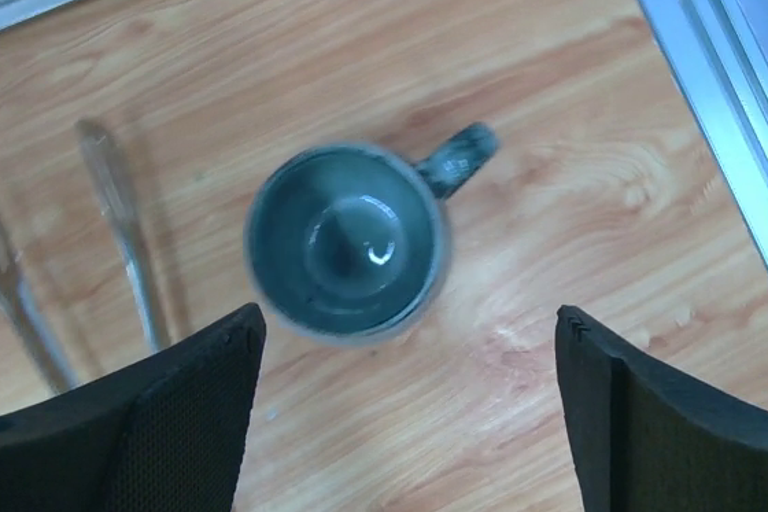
### If you crop this photo from the bottom edge upward, is the handle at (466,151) the last of the two to be cut away, compared with the grey mug?
yes

### If I tell you to grab whichever is farther right in the image, which do you take, the grey mug or the handle?
the handle

### Which would a vertical shutter slit moving right-to-left across the frame expose first, the grey mug or the handle?
the handle

